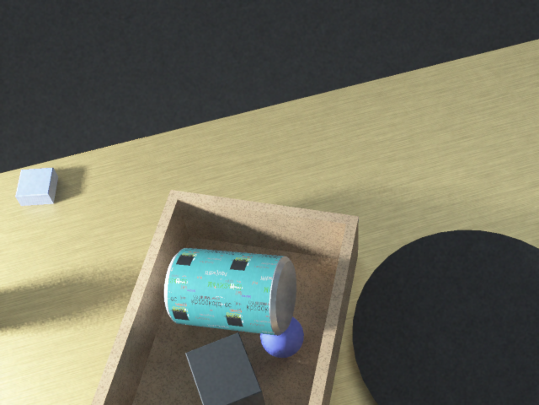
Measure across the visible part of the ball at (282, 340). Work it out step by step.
Physical span ≈ 4.0 cm
Edge pixels: (266, 350), (302, 330)
Apparent span = √((302 - 266)² + (350 - 330)²) = 41 px
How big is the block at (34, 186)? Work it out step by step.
Physical span ≈ 4.4 cm
Edge pixels: (18, 187), (56, 185)
Apparent span = √((56 - 18)² + (187 - 185)²) = 38 px
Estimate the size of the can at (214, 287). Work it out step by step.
Physical span ≈ 12.4 cm
Edge pixels: (165, 282), (294, 297)
Apparent span = √((294 - 165)² + (297 - 282)²) = 130 px
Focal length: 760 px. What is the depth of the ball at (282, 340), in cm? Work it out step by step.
Depth = focal length × physical span / apparent span = 760 × 4.0 / 41 = 74.1 cm
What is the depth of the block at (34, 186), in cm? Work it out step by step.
Depth = focal length × physical span / apparent span = 760 × 4.4 / 38 = 88.0 cm
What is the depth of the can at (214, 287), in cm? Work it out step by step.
Depth = focal length × physical span / apparent span = 760 × 12.4 / 130 = 72.5 cm
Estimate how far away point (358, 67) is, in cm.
187.6
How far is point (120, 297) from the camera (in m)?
0.816
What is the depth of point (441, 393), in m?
0.721
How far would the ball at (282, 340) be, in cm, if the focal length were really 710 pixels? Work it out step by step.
Depth = focal length × physical span / apparent span = 710 × 4.0 / 41 = 69.3 cm
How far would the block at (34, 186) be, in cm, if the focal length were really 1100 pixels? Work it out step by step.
Depth = focal length × physical span / apparent span = 1100 × 4.4 / 38 = 127.4 cm
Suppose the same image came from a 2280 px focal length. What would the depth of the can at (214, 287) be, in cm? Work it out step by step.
Depth = focal length × physical span / apparent span = 2280 × 12.4 / 130 = 217.5 cm
